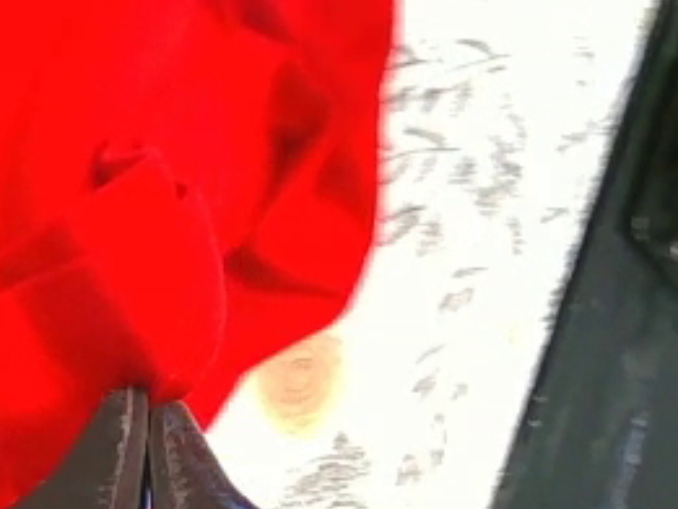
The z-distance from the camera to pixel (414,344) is 37 centimetres.
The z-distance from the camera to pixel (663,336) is 49 centimetres.
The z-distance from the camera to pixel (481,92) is 41 centimetres.
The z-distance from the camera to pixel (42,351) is 14 centimetres.
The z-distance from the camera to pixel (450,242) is 39 centimetres.
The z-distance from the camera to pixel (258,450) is 31 centimetres.
